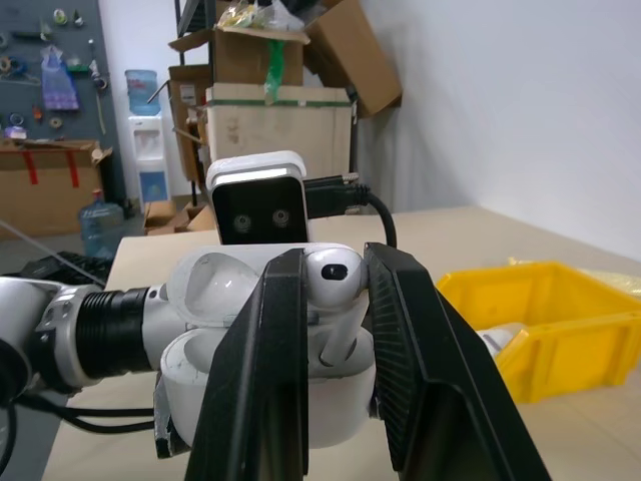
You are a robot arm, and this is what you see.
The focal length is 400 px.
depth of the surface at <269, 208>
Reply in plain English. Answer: The camera sees the surface at <269, 208> at a depth of 17.4 centimeters.
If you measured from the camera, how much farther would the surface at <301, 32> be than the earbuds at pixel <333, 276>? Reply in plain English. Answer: Relative to the camera, the surface at <301, 32> is deeper than the earbuds at pixel <333, 276> by 94.7 centimeters.
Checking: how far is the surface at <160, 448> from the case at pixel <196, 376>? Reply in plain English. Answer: The Euclidean distance from the surface at <160, 448> to the case at pixel <196, 376> measures 4.1 centimeters.
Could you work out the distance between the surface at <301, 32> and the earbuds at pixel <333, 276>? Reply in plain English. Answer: Measured point to point, the surface at <301, 32> and the earbuds at pixel <333, 276> are 110.2 centimeters apart.
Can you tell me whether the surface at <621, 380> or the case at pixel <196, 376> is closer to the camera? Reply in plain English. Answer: Of the surface at <621, 380> and the case at pixel <196, 376>, the one in front from the camera's view is the case at pixel <196, 376>.
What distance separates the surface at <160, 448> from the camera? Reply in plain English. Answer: Along the camera's viewing axis, the surface at <160, 448> is 12.7 centimeters out.
